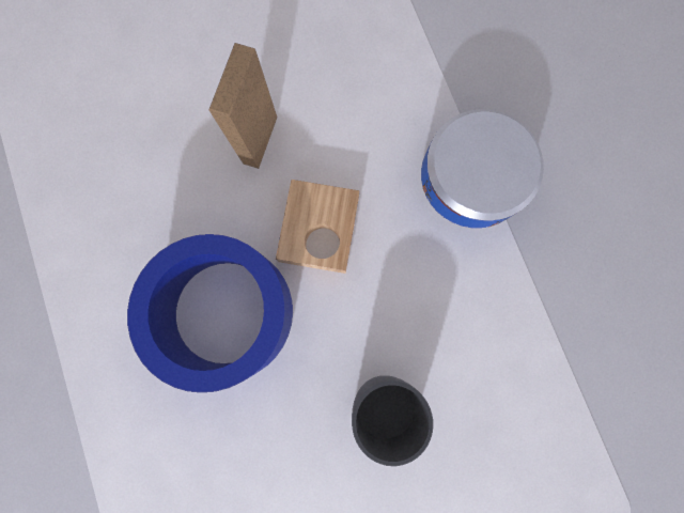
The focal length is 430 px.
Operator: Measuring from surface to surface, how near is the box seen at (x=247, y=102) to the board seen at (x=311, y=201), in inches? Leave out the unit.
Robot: 1.2
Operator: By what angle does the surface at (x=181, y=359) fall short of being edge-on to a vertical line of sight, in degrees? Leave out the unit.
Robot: 1
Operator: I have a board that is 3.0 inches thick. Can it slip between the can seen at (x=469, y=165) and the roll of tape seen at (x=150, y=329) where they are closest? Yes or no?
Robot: yes
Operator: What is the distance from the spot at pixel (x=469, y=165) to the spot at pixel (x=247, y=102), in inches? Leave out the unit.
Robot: 6.3
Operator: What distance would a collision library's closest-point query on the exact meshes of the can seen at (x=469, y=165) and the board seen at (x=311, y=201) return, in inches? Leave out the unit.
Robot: 2.0
